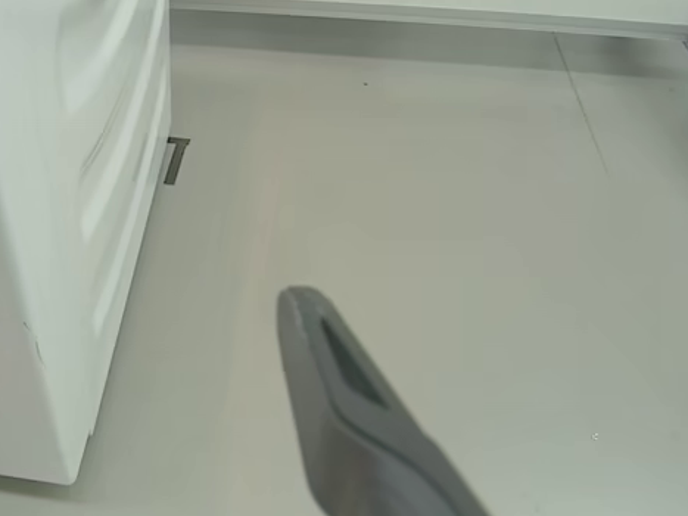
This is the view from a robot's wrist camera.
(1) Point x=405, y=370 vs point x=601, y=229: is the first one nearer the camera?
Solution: Yes
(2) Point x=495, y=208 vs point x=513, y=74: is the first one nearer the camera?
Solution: Yes
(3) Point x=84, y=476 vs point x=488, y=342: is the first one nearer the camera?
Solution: Yes
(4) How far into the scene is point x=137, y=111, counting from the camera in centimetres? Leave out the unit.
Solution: 59.7
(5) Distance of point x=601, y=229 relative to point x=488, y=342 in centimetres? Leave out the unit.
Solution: 20.7
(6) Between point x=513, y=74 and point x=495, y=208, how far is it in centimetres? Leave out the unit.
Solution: 26.6
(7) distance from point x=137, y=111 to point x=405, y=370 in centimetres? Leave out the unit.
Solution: 31.1
